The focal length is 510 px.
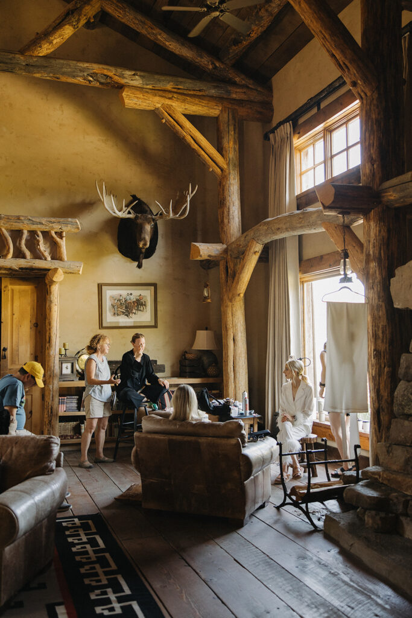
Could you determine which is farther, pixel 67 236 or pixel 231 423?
pixel 67 236

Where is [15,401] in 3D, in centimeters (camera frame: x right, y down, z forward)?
(-173, 84, 460)

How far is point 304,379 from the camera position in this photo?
580cm

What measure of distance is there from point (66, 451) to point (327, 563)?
501cm

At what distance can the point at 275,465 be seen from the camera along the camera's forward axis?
20.4ft

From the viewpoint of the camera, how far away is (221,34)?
7.62 m

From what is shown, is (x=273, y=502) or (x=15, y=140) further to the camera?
(x=15, y=140)

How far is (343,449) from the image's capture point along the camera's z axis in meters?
5.52

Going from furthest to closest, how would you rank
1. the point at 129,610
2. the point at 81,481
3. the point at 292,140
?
the point at 292,140 → the point at 81,481 → the point at 129,610

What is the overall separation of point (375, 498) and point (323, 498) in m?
0.61

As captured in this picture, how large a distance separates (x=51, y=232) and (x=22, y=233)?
15.4 inches

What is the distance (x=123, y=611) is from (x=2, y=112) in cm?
750

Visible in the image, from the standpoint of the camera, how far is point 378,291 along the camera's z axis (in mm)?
4410

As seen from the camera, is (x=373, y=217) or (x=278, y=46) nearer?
(x=373, y=217)

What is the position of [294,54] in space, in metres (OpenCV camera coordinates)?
(1.31, -3.75, 7.46)

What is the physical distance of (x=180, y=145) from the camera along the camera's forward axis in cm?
893

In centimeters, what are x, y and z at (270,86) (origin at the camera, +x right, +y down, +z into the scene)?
(104, -357, 812)

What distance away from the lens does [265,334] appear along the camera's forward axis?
8.30 m

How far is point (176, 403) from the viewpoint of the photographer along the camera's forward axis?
4.50m

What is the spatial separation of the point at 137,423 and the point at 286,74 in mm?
5613

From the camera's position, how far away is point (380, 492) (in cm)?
389

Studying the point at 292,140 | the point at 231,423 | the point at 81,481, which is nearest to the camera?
the point at 231,423

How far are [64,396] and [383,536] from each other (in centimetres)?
522
